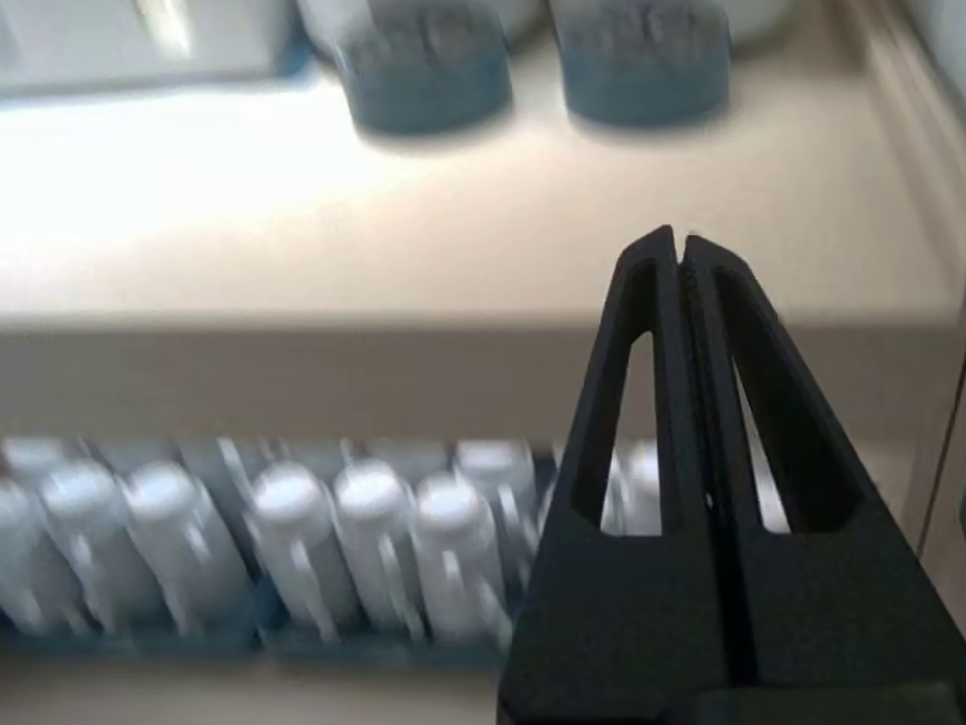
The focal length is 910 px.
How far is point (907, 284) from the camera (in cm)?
45.8
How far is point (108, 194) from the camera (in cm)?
58.8
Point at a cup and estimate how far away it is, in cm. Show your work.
Location: (289, 514)
Opposite edges: (261, 564), (339, 542)
Size in pixels = sqrt((339 - 261)^2 + (564 - 542)^2) = 81 px
True size ≈ 7.3 cm
Distance = focal length * true size / size in pixels = 910 * 7.3 / 81 = 82.0 cm
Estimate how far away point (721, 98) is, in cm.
62.6
